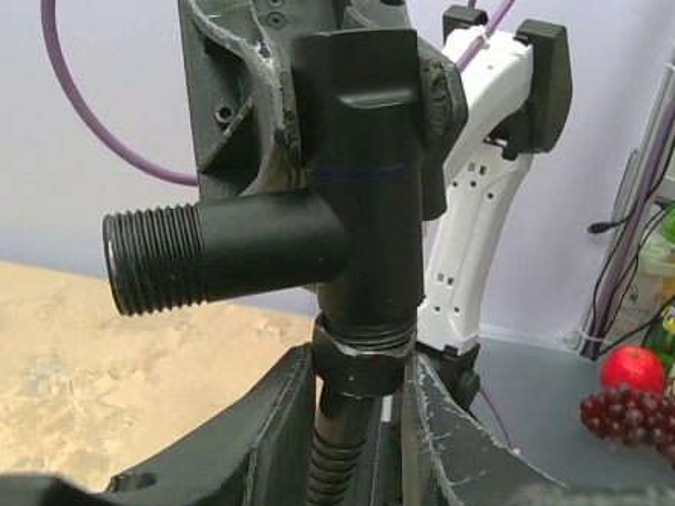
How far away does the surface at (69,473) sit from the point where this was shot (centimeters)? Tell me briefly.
Along the camera's viewing axis, the surface at (69,473) is 56.9 centimeters out.

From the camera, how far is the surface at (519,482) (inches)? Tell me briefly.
Along the camera's viewing axis, the surface at (519,482) is 2.7 inches out.

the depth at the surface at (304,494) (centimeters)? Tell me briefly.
The range from the camera to the surface at (304,494) is 12.0 centimeters.

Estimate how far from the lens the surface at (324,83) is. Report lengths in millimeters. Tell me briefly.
The camera sees the surface at (324,83) at a depth of 108 millimeters.

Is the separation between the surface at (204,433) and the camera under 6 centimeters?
no

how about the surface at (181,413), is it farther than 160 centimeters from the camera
no

